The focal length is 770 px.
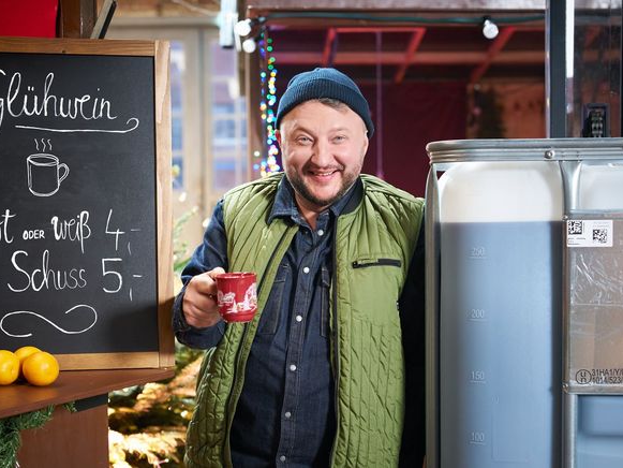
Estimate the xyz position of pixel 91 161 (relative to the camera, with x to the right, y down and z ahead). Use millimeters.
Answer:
(-560, -185, 1940)

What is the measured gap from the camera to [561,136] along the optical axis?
6.18 feet

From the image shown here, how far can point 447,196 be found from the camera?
172 centimetres

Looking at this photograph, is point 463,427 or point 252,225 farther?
point 252,225

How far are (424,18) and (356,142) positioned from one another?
3224 mm

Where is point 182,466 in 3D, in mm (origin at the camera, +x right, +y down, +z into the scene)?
(-581, 1048, 3454)

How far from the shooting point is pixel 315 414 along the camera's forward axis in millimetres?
1940

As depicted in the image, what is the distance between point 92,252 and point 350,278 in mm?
656

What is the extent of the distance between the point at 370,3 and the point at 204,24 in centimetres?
288

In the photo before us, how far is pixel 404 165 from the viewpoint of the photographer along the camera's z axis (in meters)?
5.47

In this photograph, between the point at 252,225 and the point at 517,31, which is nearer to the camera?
the point at 252,225

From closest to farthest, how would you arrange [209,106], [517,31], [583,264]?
[583,264], [517,31], [209,106]

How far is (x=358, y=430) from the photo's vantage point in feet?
6.10

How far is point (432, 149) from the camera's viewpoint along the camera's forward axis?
1.74 m

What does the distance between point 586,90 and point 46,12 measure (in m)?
2.35

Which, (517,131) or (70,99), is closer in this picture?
(70,99)

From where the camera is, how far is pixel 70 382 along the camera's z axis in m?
1.78

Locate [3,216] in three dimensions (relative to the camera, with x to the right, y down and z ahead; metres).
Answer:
(-0.77, -0.04, 1.89)

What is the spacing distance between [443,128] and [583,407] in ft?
13.7

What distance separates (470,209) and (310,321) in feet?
1.71

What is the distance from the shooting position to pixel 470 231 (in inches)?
67.3

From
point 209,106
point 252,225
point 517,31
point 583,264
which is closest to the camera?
point 583,264

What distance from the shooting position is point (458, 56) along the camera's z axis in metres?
5.55
